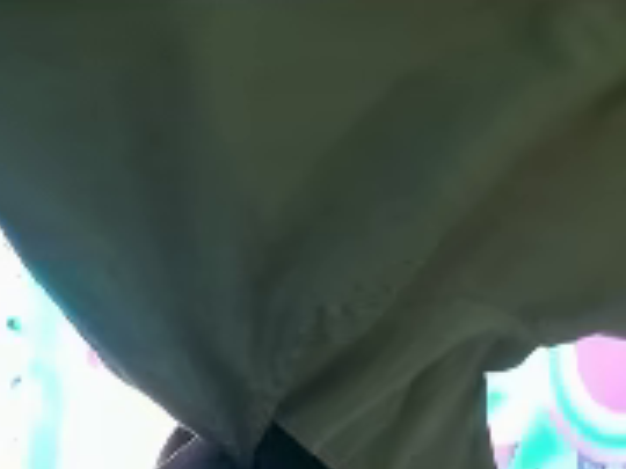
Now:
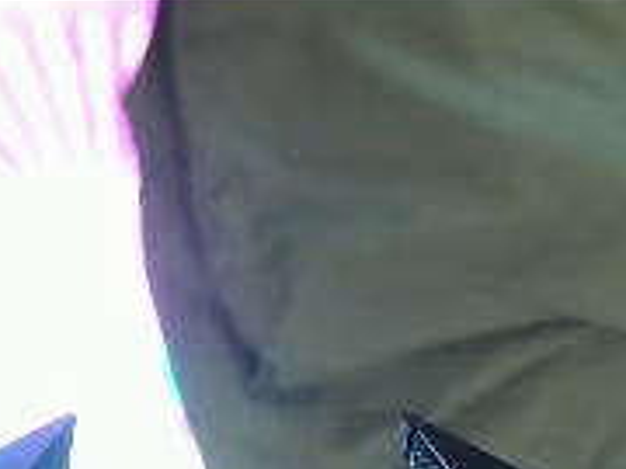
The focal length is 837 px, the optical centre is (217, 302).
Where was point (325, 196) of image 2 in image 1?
out of view
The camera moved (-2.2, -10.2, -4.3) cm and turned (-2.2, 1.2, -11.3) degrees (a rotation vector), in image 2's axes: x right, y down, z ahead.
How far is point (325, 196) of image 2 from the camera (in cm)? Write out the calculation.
In image 1: out of view, so can't triangulate
Depth: about 29.6 cm
